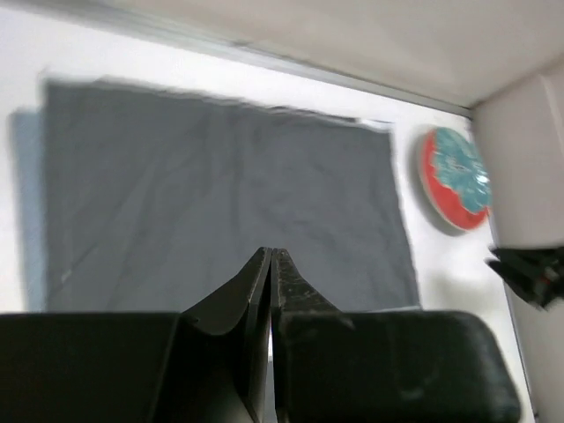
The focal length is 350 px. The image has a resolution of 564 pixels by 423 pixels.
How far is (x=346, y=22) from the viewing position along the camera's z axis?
0.52 metres

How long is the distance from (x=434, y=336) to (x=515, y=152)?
0.90 metres

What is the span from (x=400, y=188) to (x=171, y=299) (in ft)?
1.43

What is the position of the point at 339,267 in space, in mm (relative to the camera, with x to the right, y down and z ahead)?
(81, 75, 509)

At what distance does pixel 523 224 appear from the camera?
0.75 m

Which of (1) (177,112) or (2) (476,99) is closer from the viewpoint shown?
(1) (177,112)

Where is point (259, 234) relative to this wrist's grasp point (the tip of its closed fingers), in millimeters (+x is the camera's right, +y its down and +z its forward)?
(-27, 8, 306)

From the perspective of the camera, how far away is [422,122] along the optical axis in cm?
70.3

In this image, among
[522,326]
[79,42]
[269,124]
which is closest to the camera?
[79,42]

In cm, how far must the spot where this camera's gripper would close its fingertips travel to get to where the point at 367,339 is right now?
11.8

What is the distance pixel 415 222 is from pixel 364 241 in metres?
0.14

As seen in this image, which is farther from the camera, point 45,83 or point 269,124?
point 269,124

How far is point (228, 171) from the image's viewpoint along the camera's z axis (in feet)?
1.48

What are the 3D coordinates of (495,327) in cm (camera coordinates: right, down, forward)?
(42.2, 22.2, 68.2)

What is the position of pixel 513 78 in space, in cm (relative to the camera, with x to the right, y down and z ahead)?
(49.6, -29.8, 73.9)

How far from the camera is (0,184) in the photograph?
332 millimetres

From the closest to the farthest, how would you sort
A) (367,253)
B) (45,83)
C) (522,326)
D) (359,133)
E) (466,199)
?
(45,83) → (367,253) → (359,133) → (466,199) → (522,326)

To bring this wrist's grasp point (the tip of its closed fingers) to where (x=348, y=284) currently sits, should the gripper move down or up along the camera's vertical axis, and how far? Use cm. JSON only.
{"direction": "down", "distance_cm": 8.4}

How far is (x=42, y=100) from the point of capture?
14.37 inches

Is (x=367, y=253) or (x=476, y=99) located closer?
(x=367, y=253)

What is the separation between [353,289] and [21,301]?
402mm

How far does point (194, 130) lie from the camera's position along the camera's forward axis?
0.44m

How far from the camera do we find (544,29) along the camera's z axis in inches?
23.46

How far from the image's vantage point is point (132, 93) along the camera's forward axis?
0.41 meters

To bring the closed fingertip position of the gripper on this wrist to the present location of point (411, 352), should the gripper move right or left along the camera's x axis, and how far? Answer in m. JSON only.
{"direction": "right", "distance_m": 0.018}

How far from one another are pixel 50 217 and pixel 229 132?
0.23 metres

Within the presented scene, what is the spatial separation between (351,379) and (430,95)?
32.49 inches
